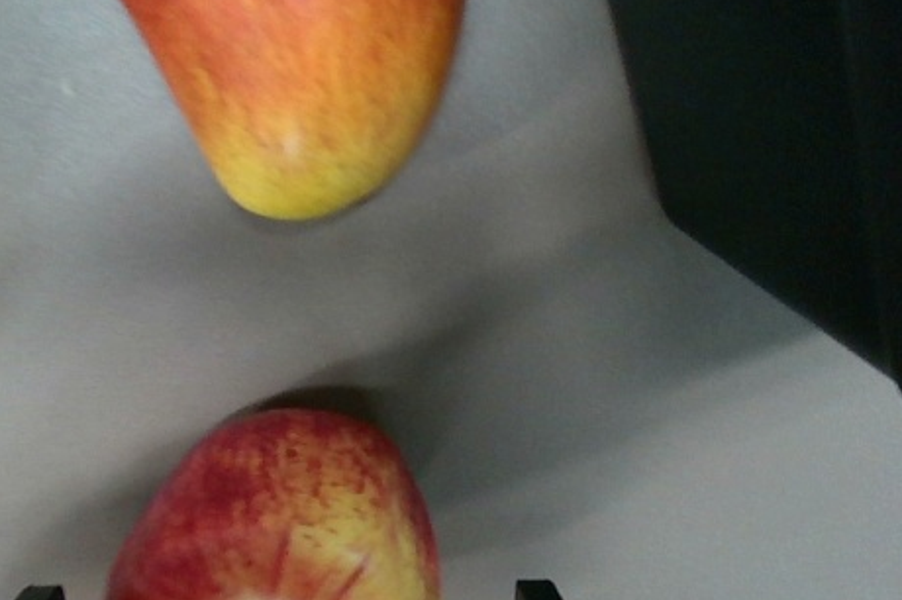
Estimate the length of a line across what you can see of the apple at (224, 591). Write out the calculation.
Real span ≈ 6.8 cm
Endpoints: (108, 591), (440, 591)
Apparent span = 440 - 108 = 332 px
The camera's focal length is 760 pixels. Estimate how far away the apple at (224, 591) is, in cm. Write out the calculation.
Depth = focal length * real span / apparent span = 760 * 6.8 / 332 = 15.6 cm
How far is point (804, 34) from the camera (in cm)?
9.5
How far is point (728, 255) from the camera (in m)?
0.150
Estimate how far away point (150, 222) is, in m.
0.177
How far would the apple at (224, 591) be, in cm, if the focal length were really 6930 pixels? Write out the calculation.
Depth = focal length * real span / apparent span = 6930 * 6.8 / 332 = 141.9 cm
